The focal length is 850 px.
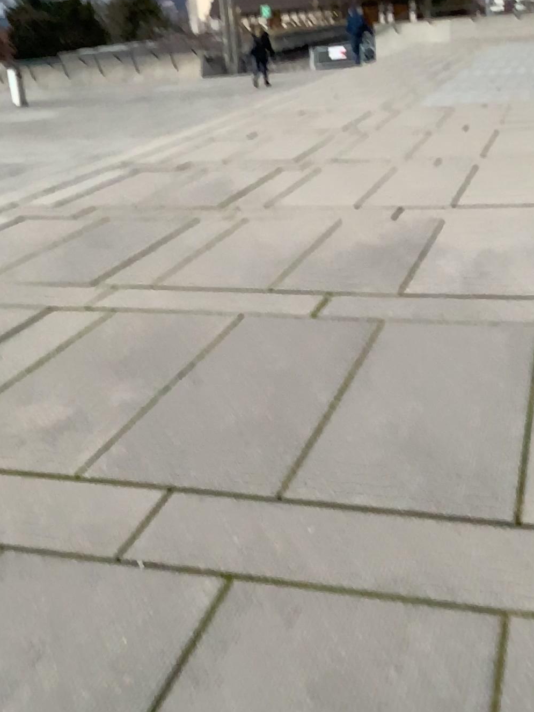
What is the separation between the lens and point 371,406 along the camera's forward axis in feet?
11.1

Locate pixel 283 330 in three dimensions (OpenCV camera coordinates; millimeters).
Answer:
(81, -129, 4271)

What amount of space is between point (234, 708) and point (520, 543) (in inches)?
38.3

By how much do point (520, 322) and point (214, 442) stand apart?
176 cm

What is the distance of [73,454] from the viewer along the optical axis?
3.19 metres

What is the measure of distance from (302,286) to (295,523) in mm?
2430

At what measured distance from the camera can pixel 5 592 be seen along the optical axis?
8.00 ft

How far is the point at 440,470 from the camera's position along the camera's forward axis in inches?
112

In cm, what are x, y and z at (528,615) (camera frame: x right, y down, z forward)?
(66, 66, 214)

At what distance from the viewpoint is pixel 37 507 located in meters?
2.87

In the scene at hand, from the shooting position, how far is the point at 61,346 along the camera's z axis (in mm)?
4307

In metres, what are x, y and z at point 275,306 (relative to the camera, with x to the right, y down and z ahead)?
(0.04, -0.27, 4.62)

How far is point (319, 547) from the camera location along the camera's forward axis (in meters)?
2.51

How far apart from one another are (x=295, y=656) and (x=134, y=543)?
2.39 feet

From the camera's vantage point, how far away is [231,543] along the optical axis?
257 cm

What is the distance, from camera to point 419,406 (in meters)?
3.33
